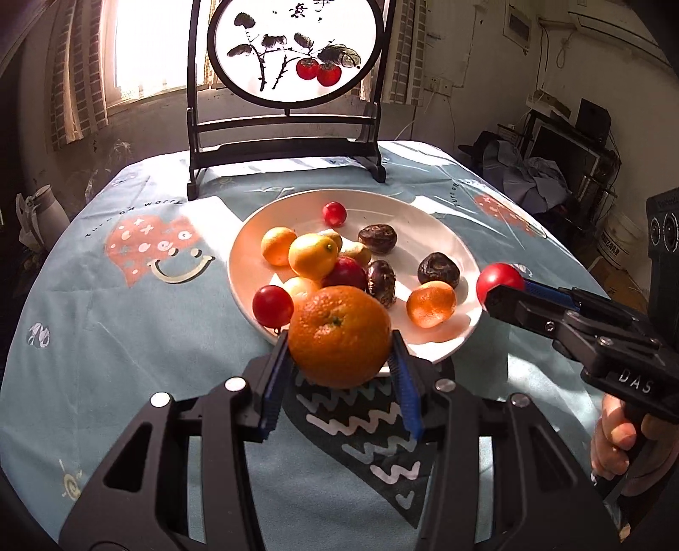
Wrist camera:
### Suppose a bug flipped the camera feed horizontally. Would the small red tomato seen at (x=498, y=278) then show up to the left or right of the round orange mandarin seen at (x=339, y=336)?
Options: left | right
left

### Which side of the small red tomato seen at (x=498, y=278) would I tap, right or left as seen in the image, to move it farther from the round orange mandarin seen at (x=339, y=336)?
Options: left | right
left

